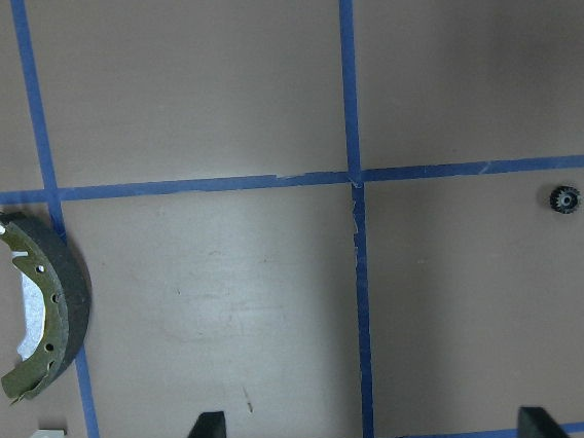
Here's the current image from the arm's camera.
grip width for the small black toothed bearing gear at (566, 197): 2.4 cm
